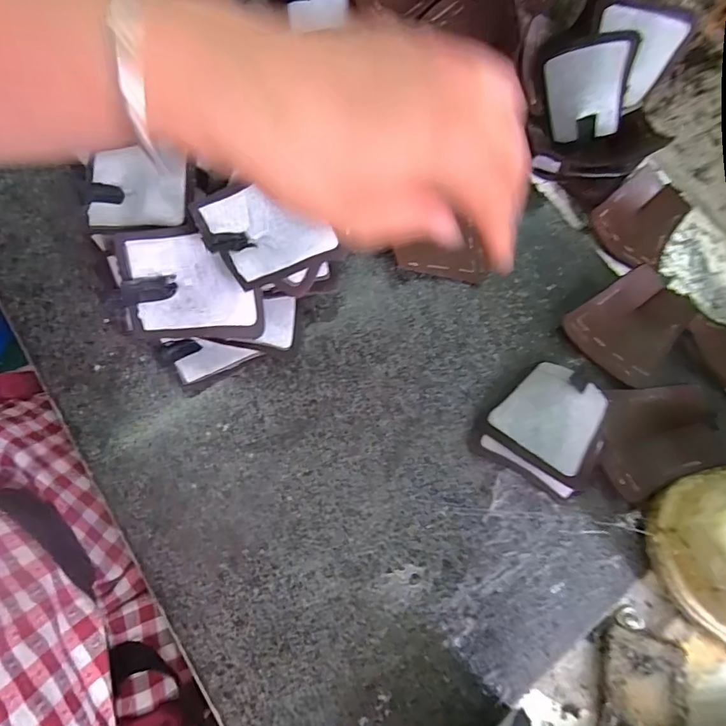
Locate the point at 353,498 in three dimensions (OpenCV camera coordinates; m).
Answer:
(-0.006, 0.088, 0.313)

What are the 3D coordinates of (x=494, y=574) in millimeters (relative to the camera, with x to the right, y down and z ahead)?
(84, 135, 306)

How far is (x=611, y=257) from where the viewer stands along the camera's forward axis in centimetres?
40.3

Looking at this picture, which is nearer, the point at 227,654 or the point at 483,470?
the point at 227,654

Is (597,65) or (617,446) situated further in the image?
(597,65)

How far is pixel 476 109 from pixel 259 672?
12.17 inches

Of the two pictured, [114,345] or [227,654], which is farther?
[114,345]

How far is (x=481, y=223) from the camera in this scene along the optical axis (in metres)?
0.207

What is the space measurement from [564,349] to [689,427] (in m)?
0.094

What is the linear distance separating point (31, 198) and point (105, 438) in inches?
7.66

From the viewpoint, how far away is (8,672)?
0.590ft

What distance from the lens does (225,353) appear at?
0.330 metres

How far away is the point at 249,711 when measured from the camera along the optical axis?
27.4 centimetres

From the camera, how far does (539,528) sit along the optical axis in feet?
1.038

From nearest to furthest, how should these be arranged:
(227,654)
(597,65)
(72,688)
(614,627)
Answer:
(72,688), (227,654), (614,627), (597,65)

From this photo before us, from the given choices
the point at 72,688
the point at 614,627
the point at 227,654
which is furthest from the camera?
the point at 614,627

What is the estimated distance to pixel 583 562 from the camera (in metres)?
0.313

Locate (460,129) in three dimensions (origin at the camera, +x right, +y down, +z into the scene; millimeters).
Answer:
(35, -83, 170)

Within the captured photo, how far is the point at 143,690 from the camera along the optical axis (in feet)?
1.018

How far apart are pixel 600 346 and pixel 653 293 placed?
56mm

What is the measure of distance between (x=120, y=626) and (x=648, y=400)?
38.7 cm

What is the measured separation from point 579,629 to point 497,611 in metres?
0.053

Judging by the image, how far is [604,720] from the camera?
297mm
